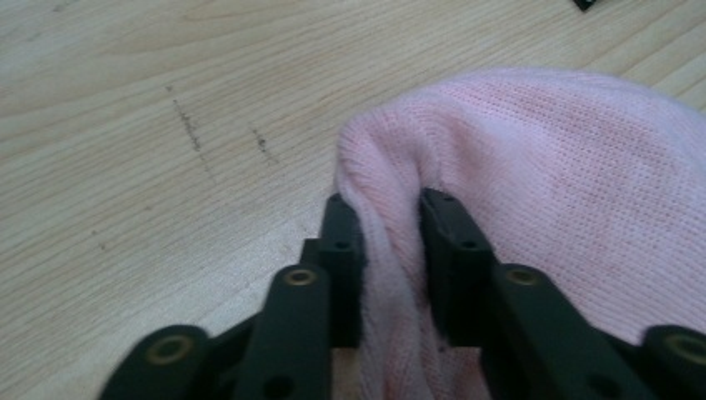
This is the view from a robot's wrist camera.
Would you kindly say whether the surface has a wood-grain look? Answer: Yes, the surface has a light wood-grain look.
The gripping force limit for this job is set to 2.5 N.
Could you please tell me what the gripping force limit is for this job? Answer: The gripping force limit for this job is 2.5 N.
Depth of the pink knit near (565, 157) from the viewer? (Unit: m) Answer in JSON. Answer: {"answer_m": 0.111}
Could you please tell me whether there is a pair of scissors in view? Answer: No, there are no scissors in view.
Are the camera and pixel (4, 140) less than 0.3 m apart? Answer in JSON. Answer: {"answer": true}
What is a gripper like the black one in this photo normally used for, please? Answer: It is normally used for grasping, holding and moving objects.
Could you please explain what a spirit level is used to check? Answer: A spirit level is used to check whether a surface is perfectly horizontal or vertical.
